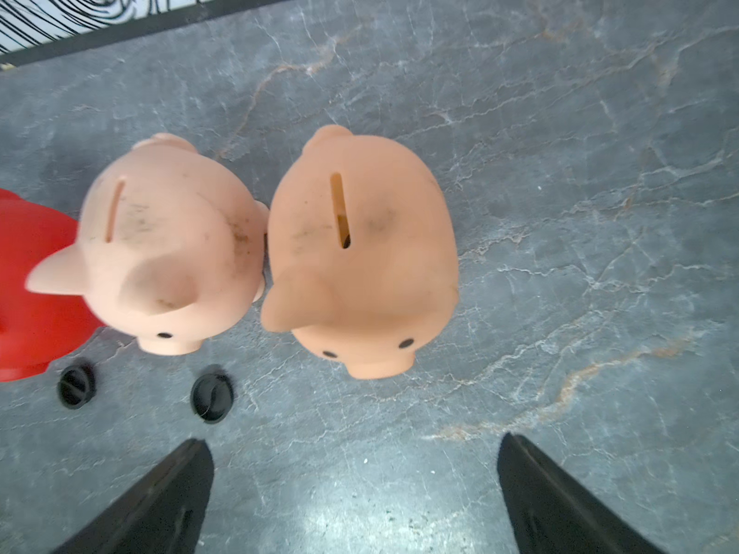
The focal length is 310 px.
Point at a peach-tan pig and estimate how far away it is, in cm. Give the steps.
Pixel: (362, 250)
Endpoints: (310, 351), (416, 155)
Span in the image = sqrt((416 - 310)**2 + (351 - 155)**2) = 223 px
True span ~ 10.0 cm
Depth = focal length * true span / span in the image = 310 * 10.0 / 223 = 13.9 cm
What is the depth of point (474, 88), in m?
0.224
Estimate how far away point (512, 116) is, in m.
0.218
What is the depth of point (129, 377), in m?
0.268
